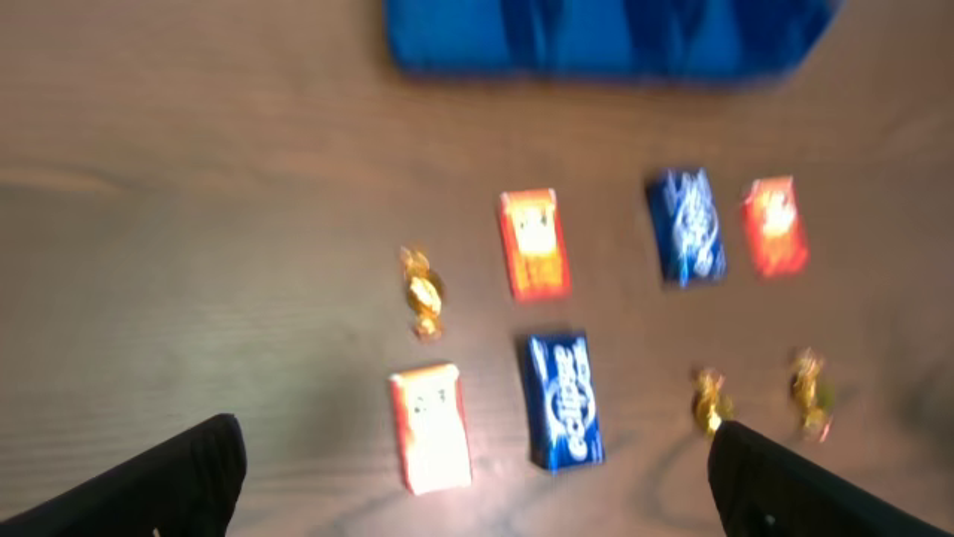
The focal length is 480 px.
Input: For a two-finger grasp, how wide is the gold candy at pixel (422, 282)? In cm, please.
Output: ~2.2cm
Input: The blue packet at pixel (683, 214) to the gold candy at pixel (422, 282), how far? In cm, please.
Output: ~19.8cm
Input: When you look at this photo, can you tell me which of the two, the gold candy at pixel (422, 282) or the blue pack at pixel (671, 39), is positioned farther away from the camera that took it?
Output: the blue pack
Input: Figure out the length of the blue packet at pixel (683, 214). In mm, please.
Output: ~83mm
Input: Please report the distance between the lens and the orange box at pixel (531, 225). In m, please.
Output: ~0.330m
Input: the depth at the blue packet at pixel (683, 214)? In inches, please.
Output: ~13.8in
